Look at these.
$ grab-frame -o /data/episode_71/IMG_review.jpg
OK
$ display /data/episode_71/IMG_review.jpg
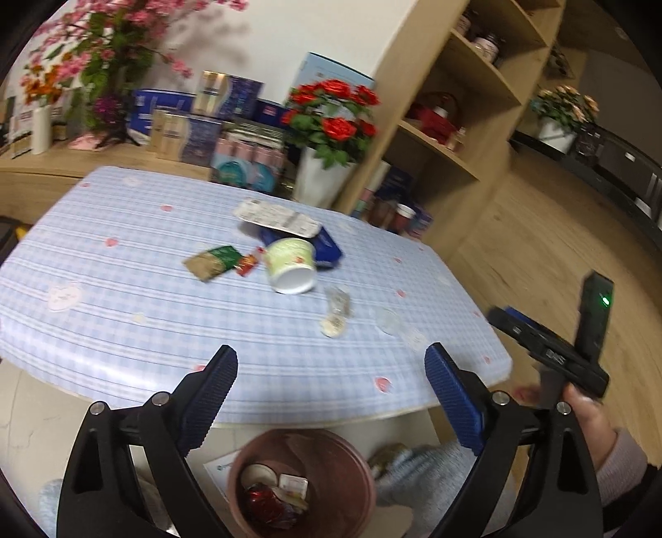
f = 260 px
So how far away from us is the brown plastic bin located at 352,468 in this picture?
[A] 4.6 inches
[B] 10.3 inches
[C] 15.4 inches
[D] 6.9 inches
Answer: C
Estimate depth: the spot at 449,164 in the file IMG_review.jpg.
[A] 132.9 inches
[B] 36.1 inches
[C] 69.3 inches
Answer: B
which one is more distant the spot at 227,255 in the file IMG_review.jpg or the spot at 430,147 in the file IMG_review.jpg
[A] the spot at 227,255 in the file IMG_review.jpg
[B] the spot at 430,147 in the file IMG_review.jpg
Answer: B
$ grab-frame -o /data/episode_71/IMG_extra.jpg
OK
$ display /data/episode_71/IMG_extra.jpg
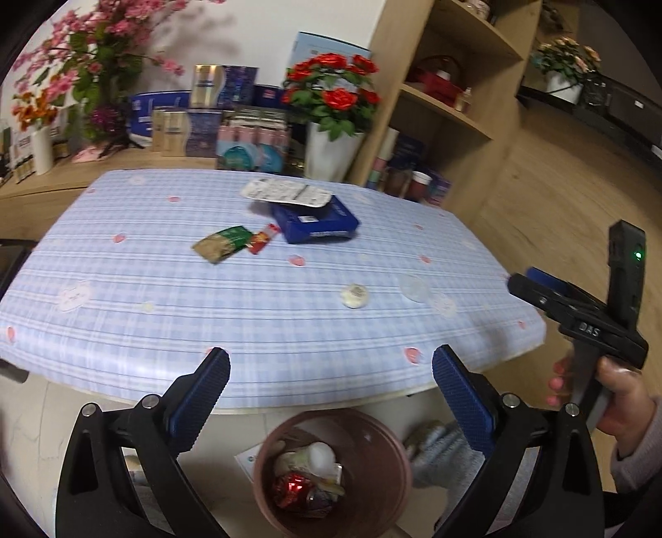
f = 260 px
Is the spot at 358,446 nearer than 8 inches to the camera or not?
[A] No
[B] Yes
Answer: A
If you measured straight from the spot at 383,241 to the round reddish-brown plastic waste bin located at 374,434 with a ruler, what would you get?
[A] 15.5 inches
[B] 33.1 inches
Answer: A
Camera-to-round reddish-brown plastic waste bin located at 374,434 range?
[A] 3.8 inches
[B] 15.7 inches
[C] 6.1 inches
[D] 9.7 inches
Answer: B
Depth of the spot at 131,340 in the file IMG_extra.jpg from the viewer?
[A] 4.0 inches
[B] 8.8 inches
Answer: B
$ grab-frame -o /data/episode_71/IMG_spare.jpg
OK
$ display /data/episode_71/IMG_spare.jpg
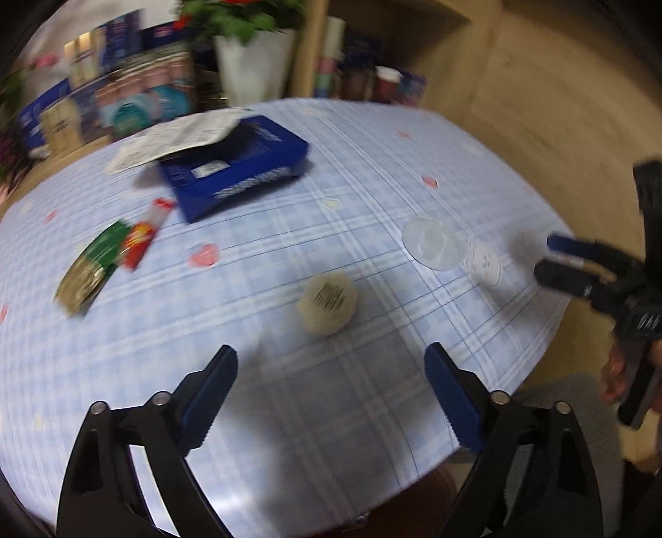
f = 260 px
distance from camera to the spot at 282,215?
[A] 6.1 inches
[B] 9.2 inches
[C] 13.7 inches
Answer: B
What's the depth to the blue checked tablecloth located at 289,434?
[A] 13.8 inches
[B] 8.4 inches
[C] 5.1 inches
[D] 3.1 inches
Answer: C
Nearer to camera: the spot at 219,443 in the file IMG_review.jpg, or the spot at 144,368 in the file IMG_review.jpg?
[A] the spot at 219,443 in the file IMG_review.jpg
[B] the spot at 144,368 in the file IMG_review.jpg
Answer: B
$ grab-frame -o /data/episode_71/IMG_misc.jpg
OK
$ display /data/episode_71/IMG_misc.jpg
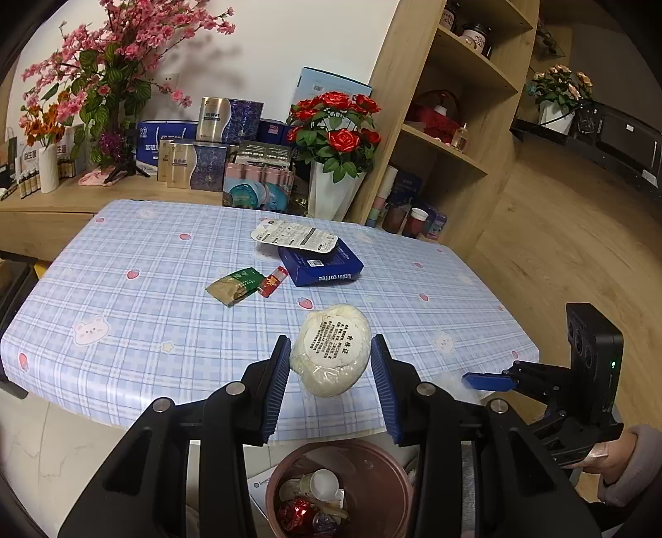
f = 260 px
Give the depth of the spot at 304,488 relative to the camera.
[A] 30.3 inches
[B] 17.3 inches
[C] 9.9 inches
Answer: B
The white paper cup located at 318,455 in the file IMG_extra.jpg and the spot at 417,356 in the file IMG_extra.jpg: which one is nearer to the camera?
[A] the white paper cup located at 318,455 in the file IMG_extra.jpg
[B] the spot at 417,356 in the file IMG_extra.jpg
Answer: B
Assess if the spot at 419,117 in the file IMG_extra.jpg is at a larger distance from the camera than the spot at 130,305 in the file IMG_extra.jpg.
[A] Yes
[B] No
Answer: A
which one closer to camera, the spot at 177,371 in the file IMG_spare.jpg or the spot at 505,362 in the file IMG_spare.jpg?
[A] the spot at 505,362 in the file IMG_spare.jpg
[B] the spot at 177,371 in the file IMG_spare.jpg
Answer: B
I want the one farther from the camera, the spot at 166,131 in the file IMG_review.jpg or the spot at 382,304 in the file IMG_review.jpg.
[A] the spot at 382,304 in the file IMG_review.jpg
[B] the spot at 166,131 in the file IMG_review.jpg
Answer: B
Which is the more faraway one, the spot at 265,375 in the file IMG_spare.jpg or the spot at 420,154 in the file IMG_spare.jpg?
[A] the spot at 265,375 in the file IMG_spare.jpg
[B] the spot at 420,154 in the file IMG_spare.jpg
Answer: B
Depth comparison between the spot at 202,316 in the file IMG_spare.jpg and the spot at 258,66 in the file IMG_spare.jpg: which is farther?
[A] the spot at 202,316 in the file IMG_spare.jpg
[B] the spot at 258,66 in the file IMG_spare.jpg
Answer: B
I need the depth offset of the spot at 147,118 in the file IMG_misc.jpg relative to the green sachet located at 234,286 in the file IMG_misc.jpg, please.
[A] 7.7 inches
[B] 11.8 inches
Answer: B
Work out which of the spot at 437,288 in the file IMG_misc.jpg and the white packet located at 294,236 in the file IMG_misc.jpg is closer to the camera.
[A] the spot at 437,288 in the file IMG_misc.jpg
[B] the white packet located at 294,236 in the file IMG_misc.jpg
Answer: B
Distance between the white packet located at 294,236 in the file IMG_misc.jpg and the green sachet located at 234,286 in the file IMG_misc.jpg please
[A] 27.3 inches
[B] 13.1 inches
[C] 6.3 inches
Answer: C
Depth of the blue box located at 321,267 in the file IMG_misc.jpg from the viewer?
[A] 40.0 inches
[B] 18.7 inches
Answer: B
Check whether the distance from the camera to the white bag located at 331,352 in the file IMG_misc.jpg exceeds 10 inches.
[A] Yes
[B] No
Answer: B
